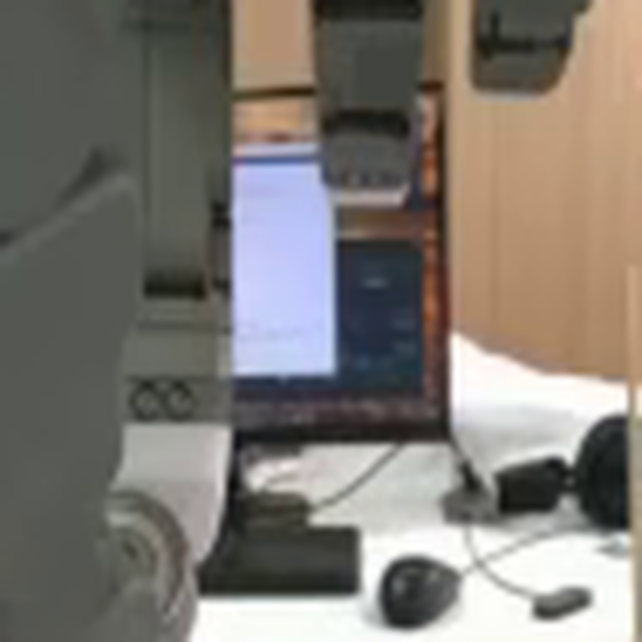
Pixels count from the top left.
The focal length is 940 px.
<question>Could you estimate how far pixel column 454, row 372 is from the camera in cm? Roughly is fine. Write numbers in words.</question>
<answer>One hundred sixteen centimetres.</answer>
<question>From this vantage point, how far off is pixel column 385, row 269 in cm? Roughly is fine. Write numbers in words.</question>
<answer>One hundred ten centimetres.</answer>
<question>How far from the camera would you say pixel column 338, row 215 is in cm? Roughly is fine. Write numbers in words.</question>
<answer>One hundred eleven centimetres.</answer>
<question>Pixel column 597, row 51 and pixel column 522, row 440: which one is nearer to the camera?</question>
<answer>Pixel column 522, row 440.</answer>
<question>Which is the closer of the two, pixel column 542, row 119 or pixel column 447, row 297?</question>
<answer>Pixel column 447, row 297.</answer>
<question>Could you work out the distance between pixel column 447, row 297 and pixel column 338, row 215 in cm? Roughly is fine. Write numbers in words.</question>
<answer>Fifteen centimetres.</answer>
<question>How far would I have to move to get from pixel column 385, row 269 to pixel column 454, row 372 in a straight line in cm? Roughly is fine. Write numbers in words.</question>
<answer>Fourteen centimetres.</answer>
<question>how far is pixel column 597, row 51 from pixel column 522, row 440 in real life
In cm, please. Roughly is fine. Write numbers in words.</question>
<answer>One hundred seventy-one centimetres.</answer>
